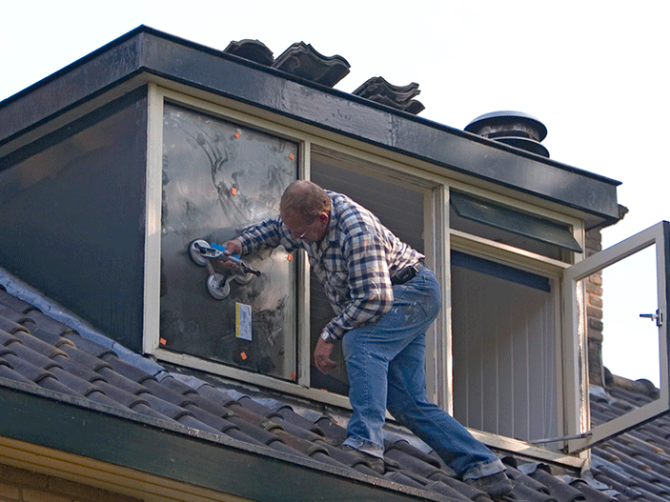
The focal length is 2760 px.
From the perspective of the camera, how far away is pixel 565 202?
57.4 ft

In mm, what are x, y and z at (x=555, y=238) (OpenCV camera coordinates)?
(1393, -78, 17476)

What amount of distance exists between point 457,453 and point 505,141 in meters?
4.59

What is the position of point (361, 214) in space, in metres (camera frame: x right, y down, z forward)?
(0.14, -0.18, 14.04)

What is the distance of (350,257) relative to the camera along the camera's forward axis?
13907 mm

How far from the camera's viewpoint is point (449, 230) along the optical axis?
1674 centimetres

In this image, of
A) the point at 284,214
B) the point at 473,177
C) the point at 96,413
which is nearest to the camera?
the point at 96,413

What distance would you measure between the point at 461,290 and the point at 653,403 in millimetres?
4238

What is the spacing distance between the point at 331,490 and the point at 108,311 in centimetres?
277

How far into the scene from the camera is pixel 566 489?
15.0 metres

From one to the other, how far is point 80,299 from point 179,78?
1.27 m

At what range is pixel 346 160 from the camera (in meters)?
16.1

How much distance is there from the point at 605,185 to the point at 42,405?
8.17 meters

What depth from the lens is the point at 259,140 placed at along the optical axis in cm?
1540

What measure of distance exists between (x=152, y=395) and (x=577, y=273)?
5692 millimetres

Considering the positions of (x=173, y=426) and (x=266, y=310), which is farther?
(x=266, y=310)

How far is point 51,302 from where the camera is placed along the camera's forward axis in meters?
14.5

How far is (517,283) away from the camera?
17.8m

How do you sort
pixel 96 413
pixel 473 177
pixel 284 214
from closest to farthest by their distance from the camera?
pixel 96 413 → pixel 284 214 → pixel 473 177

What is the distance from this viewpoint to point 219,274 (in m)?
14.5

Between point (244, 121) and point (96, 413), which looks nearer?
point (96, 413)

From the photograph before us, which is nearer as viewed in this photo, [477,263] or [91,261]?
[91,261]

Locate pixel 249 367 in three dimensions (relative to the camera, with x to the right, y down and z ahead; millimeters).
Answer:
(-450, 611, 14485)
